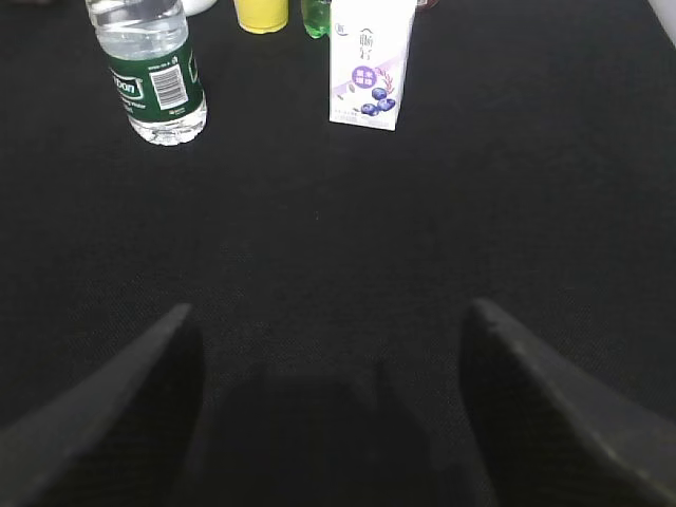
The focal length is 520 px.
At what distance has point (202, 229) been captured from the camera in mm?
332

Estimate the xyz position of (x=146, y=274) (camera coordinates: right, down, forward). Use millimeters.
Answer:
(-116, 24, 312)

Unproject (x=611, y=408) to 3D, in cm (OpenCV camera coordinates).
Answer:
(3.9, 2.5, 7.5)

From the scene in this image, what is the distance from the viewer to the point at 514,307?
0.298 meters

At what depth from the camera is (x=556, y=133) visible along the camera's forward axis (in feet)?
1.261

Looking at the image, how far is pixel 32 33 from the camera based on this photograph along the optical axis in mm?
464

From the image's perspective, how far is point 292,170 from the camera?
0.363 metres

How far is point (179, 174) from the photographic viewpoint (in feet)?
1.185

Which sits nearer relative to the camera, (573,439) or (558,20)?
(573,439)

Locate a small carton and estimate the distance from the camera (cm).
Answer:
(369, 77), 36.2 cm

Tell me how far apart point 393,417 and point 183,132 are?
0.243 metres

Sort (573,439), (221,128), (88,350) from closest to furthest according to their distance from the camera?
(573,439)
(88,350)
(221,128)

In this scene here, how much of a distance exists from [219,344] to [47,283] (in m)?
0.114

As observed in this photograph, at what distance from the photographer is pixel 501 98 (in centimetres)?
40.9

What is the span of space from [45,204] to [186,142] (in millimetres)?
101

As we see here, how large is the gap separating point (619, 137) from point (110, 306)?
363 mm

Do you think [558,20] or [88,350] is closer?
[88,350]

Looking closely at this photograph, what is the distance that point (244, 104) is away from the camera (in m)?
0.407
